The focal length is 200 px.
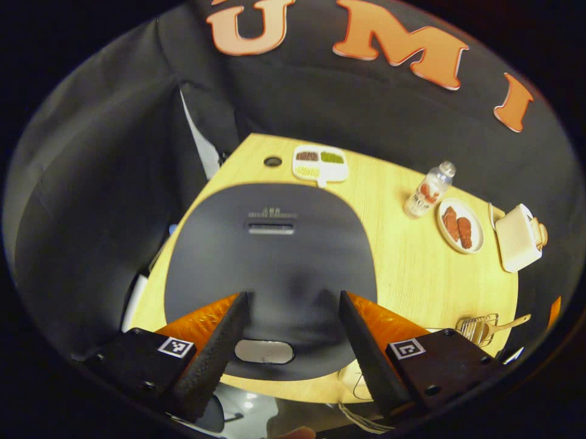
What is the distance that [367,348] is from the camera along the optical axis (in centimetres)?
7.6

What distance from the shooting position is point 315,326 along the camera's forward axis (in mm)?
172

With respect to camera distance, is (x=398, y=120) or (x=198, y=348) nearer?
(x=198, y=348)

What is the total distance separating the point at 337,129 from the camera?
0.589m

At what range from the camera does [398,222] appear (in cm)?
41.9

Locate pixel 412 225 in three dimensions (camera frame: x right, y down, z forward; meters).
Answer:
(0.301, 0.016, 0.424)

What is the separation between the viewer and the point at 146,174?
2.098ft

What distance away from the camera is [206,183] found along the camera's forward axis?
1.199m

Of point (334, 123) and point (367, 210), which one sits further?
point (334, 123)

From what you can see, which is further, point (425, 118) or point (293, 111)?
point (293, 111)

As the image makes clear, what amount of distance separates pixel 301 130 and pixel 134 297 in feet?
3.584

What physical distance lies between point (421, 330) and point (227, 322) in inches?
4.64

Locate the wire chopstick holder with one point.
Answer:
[469,328]

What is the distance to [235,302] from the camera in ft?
0.446

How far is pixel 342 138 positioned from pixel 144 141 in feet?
2.512

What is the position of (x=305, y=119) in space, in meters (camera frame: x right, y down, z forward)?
(0.044, -0.398, 0.598)

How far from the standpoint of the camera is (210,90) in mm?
621

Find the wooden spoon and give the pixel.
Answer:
(503, 324)

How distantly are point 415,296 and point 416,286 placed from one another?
0.025m
